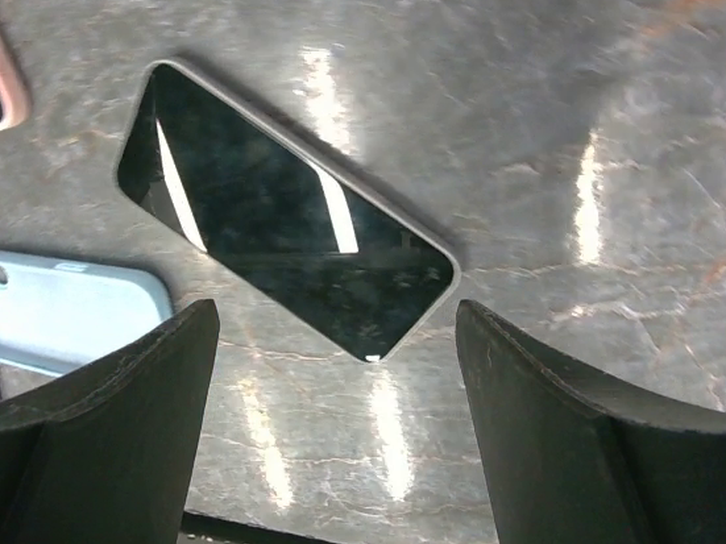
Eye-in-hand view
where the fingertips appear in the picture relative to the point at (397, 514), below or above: above
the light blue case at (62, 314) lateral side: left
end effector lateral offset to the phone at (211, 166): 5 cm left
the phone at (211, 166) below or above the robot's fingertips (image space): above
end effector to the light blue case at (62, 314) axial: 8 cm
